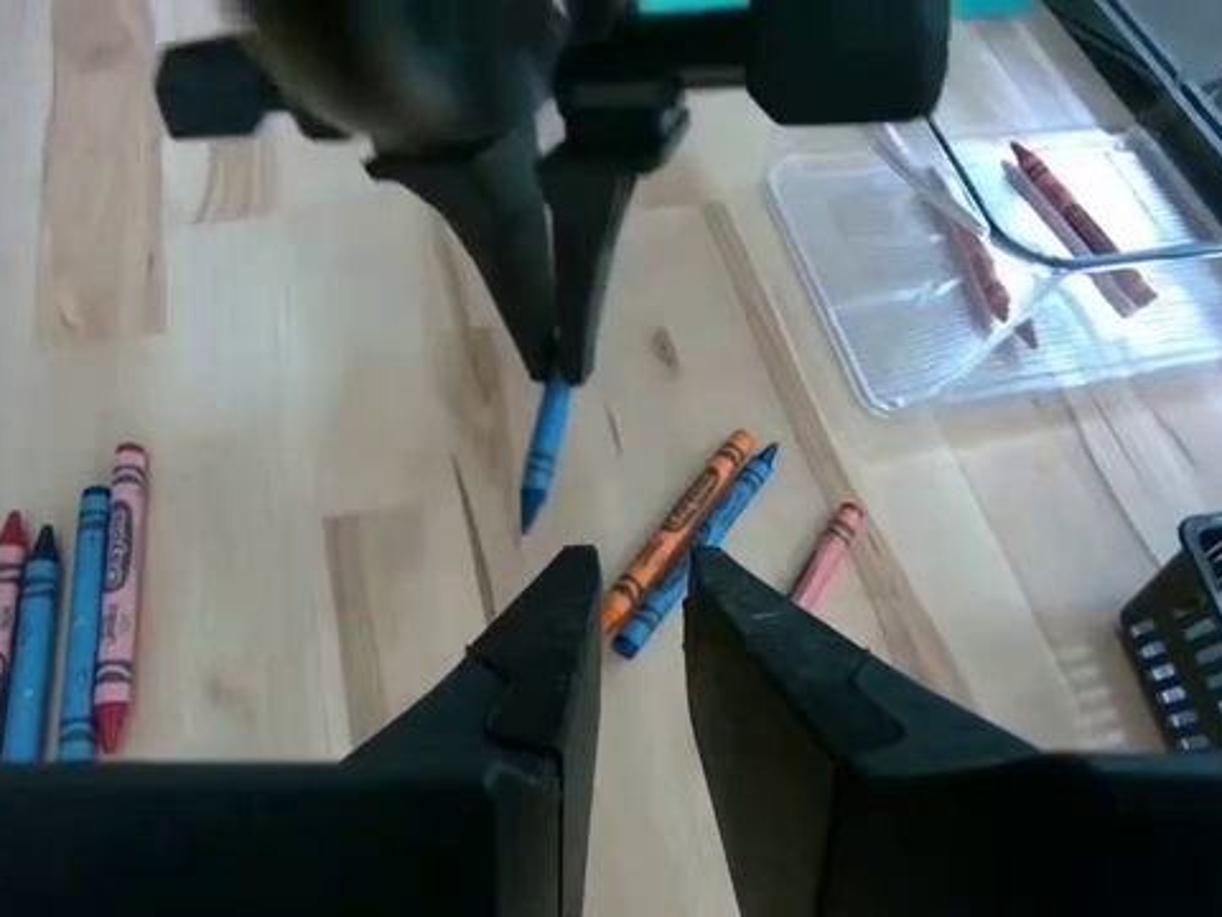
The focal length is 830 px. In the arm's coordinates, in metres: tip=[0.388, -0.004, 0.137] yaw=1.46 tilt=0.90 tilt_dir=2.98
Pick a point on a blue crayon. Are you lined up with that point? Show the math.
Blue crayon: at (660, 602)
Spot straight below the gripper: (579, 785)
Offset right in the image ≈ 0.023 m
Offset up in the image ≈ 0.052 m
Image right, in the arm's axes = (cos(yaw), sin(yaw)) = (cos(1.46), sin(1.46)) = (0.111, 0.994)
Image up, in the arm's axes = (-sin(yaw), cos(yaw)) = (-0.994, 0.111)
Move = offset right × image right + offset up × image up = 0.023 × (0.111, 0.994) + 0.052 × (-0.994, 0.111) = (-0.049, 0.029) m
New position = tip + move = (0.388, -0.004) + (-0.049, 0.029) = (0.339, 0.025) m
Length of the move = √((-0.049)² + 0.029²) = 0.057 m
Lined up (within 0.02 m)? 0.057 ≥ 0.02, so no
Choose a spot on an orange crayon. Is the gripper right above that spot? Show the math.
Orange crayon: at (670, 538)
Spot straight below the gripper: (579, 785)
Offset right in the image ≈ 0.028 m
Offset up in the image ≈ 0.073 m
Image right, in the arm's axes = (cos(yaw), sin(yaw)) = (cos(1.46), sin(1.46)) = (0.111, 0.994)
Image up, in the arm's axes = (-sin(yaw), cos(yaw)) = (-0.994, 0.111)
Move = offset right × image right + offset up × image up = 0.028 × (0.111, 0.994) + 0.073 × (-0.994, 0.111) = (-0.069, 0.036) m
New position = tip + move = (0.388, -0.004) + (-0.069, 0.036) = (0.319, 0.032) m
Length of the move = √((-0.069)² + 0.036²) = 0.078 m
Lined up (within 0.02 m)? 0.078 ≥ 0.02, so no
